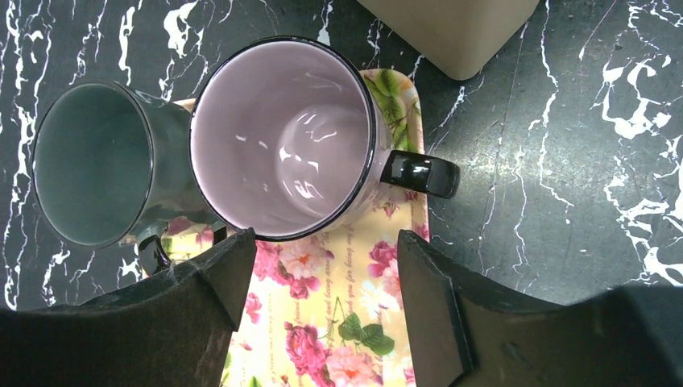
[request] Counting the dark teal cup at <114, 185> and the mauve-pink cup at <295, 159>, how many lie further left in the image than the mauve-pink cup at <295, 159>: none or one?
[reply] one
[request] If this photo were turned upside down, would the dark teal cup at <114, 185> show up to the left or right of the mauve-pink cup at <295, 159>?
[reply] right
